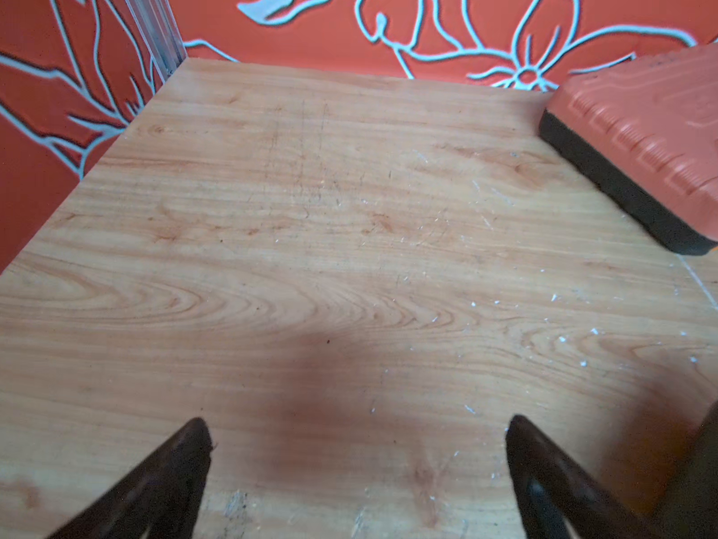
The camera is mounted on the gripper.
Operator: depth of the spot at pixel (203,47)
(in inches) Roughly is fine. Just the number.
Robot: 16
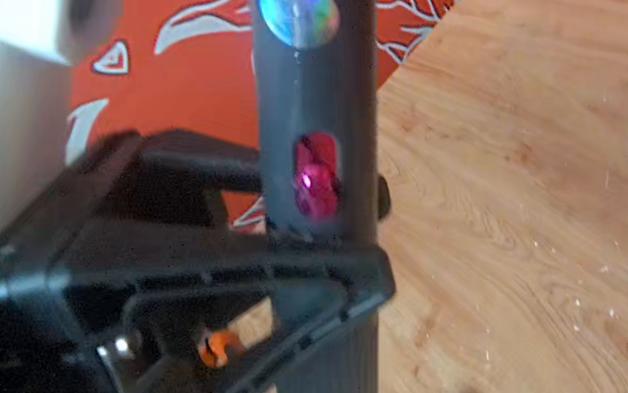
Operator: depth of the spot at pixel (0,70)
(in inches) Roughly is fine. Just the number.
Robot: 6
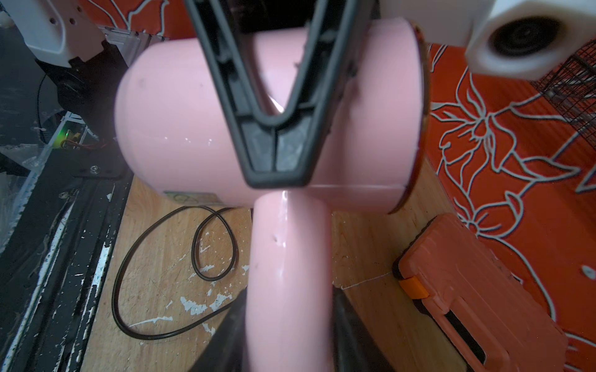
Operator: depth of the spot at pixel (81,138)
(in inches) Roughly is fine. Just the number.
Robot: 14
